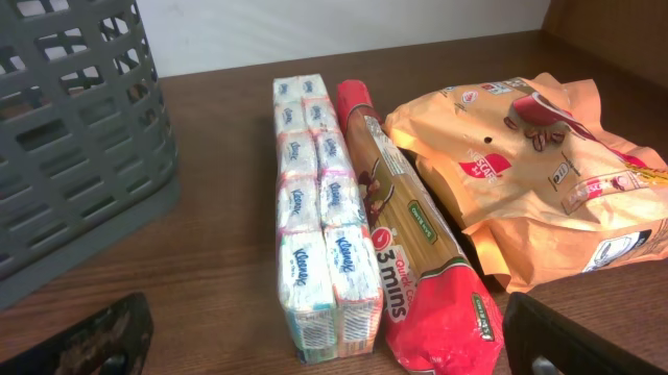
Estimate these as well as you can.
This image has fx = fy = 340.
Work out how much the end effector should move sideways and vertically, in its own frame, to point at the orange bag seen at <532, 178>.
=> right: 14.4 cm, then down: 2.4 cm
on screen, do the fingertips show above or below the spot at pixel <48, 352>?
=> above
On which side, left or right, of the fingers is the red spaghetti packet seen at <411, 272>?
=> right
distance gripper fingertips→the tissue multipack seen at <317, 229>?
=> 11.7 cm
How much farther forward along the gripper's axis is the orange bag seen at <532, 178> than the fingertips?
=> 15.1 cm
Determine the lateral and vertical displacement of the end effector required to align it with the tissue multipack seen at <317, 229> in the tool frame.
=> left: 0.9 cm, then down: 4.1 cm
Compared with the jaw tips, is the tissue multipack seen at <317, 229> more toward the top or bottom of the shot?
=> top
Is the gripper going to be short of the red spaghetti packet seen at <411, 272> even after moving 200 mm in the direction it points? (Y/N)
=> N
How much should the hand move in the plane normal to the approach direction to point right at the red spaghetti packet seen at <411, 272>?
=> right: 5.2 cm, then down: 7.1 cm
